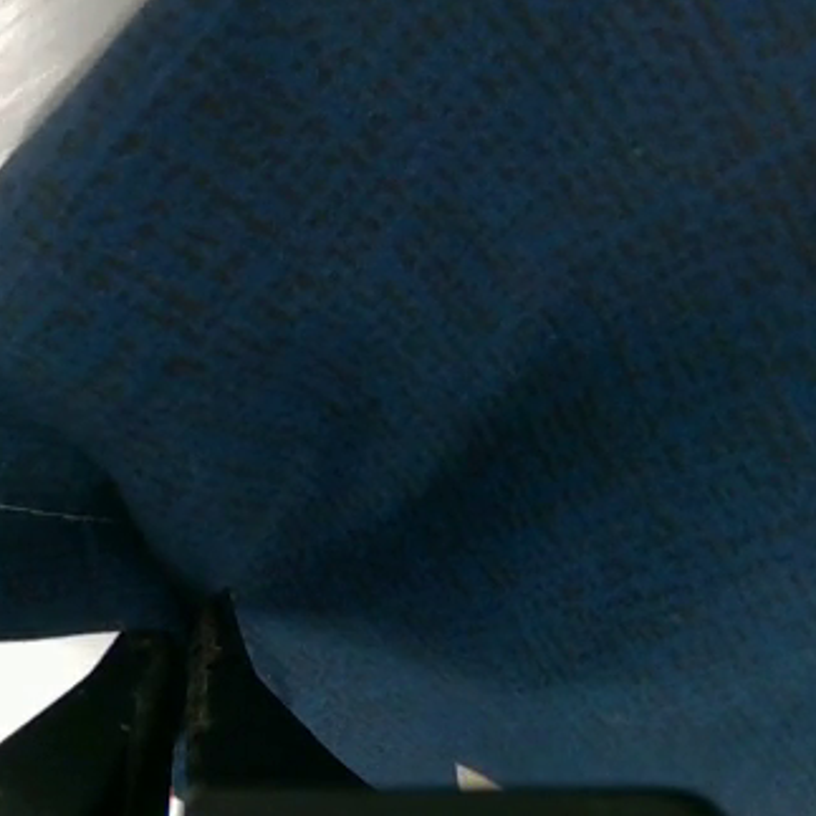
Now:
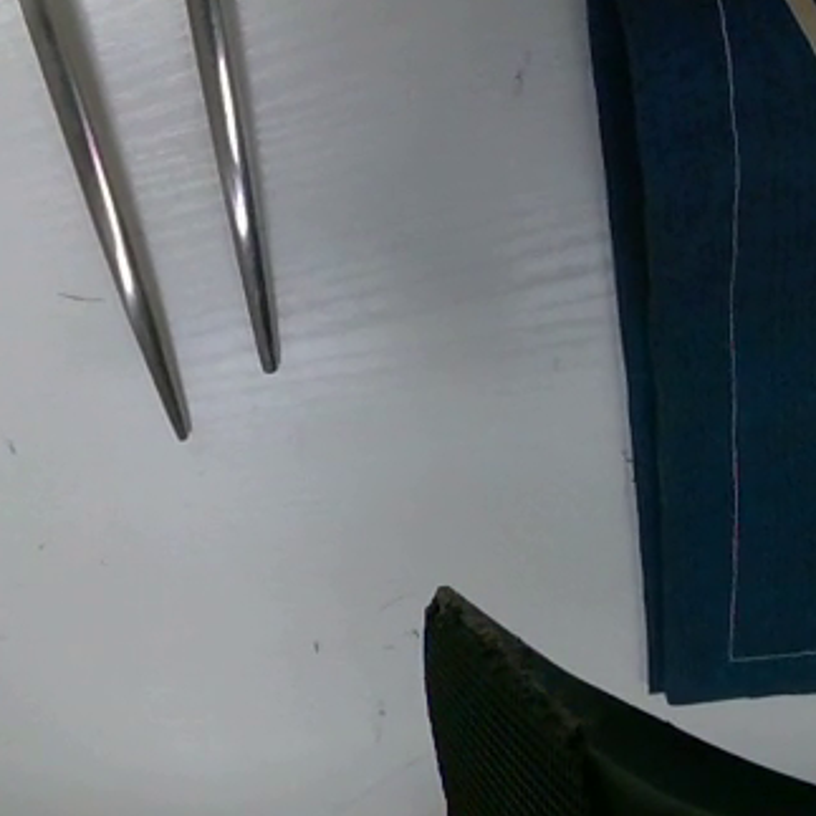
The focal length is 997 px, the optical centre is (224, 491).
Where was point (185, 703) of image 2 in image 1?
out of view
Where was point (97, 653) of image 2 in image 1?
out of view
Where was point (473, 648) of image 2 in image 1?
on the gripper
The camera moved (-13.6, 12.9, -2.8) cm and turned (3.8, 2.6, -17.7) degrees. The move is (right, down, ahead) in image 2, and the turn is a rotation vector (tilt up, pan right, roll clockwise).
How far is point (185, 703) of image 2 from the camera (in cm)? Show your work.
In image 1: out of view, so can't triangulate
Estimated depth ≈ 34.6 cm
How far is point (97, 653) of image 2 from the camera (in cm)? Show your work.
In image 1: out of view, so can't triangulate
Estimated depth ≈ 33.8 cm
